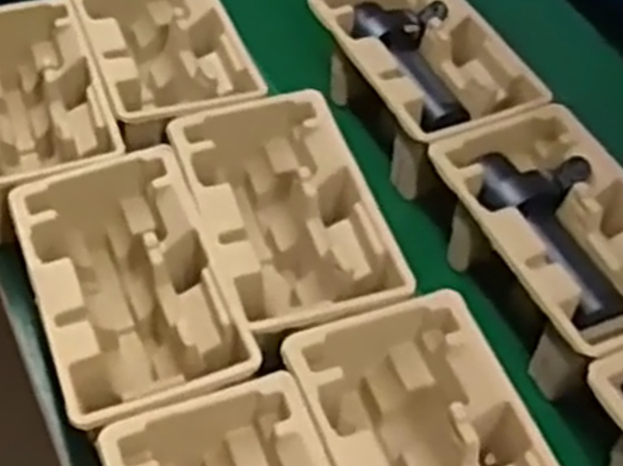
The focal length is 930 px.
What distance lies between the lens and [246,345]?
0.695 meters

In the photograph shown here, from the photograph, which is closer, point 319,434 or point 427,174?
point 319,434

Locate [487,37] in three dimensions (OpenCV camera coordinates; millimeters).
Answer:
(170, -193, 927)

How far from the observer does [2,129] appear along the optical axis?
0.886 m

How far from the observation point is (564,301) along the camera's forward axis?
76.4cm

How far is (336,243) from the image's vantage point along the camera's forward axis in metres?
0.793

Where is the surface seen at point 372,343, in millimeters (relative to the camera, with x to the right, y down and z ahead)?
(45, 84, 744)

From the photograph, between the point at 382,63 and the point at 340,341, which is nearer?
the point at 340,341

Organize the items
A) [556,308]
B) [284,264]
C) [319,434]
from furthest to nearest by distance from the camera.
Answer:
[284,264] > [556,308] > [319,434]

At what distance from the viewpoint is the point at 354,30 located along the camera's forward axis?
94.9 cm

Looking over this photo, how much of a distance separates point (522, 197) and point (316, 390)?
0.270 meters

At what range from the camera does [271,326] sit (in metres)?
0.713

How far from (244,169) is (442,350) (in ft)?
0.858

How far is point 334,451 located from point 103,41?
442mm

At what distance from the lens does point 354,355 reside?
2.419ft

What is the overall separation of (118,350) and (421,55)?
1.384 ft

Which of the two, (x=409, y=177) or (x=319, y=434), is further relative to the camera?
(x=409, y=177)

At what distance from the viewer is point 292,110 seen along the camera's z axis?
2.762 ft

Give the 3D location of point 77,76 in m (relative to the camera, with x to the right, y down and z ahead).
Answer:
(-0.224, -0.150, 0.861)

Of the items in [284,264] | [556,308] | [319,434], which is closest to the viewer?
[319,434]

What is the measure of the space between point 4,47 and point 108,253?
0.248 meters

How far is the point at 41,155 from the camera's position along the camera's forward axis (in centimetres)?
89.5

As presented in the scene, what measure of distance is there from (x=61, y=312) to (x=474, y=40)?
493mm
